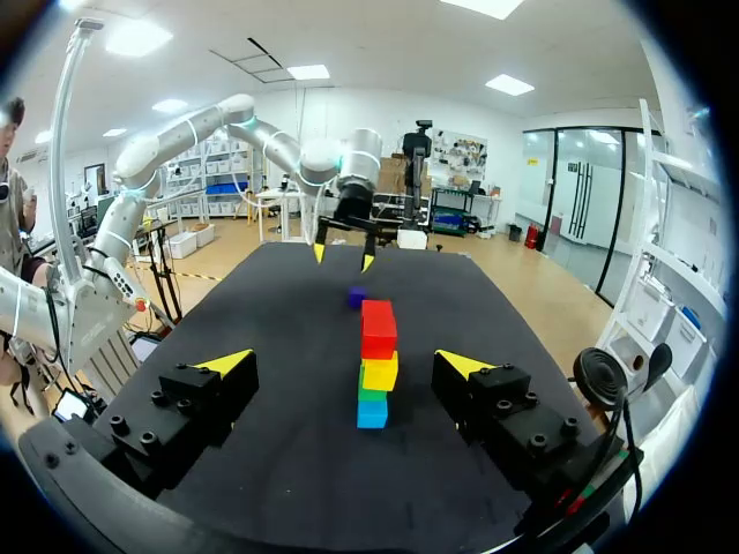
Q: Find the depth of the surface at (482, 226). Give it in feet. Reply in plain English.
A: The depth of the surface at (482, 226) is 13.6 feet.
Q: the depth at the surface at (486, 313) (feet)? Reply in plain English.
A: The distance between the lens and the surface at (486, 313) is 1.5 feet.
Q: So how far away from us is the surface at (297, 450) in this picture (feet)? Reply in plain English.
A: The estimated depth of the surface at (297, 450) from the camera is 0.6 feet.
Q: How far is the surface at (462, 88) from where the picture was taken (feet)? Reply in plain English.
A: From the viewpoint of this photo, the surface at (462, 88) is 9.8 feet away.
